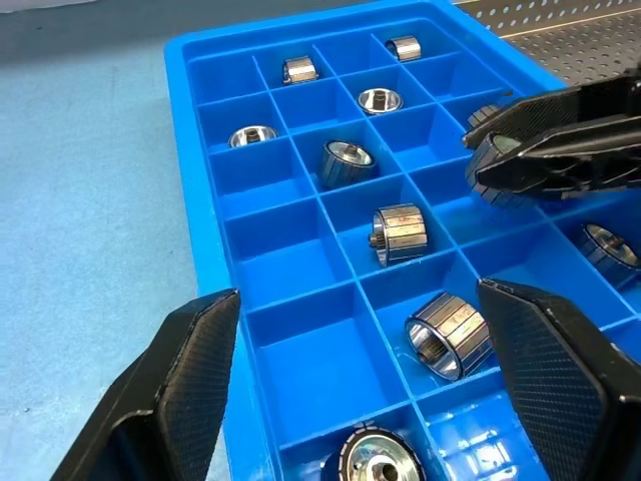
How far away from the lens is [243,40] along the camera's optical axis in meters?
0.300

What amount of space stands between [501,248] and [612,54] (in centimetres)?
31.6

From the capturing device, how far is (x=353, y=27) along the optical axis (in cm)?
32.0

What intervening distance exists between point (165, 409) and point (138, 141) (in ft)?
0.957

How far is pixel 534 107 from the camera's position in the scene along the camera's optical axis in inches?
6.93

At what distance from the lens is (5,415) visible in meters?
0.180

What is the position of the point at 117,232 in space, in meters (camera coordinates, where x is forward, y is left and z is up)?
(0.250, 0.129, 0.007)

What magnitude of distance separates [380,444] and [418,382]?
4.8 cm

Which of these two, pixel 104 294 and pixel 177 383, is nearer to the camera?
pixel 177 383

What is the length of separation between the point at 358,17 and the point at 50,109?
274 millimetres

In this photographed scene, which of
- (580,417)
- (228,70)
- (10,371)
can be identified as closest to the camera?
(580,417)

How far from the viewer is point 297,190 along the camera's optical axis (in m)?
0.261

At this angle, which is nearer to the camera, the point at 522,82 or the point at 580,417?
the point at 580,417

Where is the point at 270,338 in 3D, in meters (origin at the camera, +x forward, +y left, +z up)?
(0.191, 0.024, -0.046)

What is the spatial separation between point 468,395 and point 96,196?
10.22 inches

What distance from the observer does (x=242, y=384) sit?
132mm

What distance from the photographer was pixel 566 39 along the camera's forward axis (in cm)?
40.0

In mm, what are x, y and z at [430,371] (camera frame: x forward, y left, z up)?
(186, -52, -60)

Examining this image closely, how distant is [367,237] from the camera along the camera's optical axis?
23.5 centimetres

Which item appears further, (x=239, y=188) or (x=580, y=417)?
(x=239, y=188)

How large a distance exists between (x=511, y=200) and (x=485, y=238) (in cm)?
2.2

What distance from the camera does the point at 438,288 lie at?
0.682 ft

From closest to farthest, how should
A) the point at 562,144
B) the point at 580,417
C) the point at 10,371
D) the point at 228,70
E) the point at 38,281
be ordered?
the point at 580,417, the point at 562,144, the point at 10,371, the point at 38,281, the point at 228,70
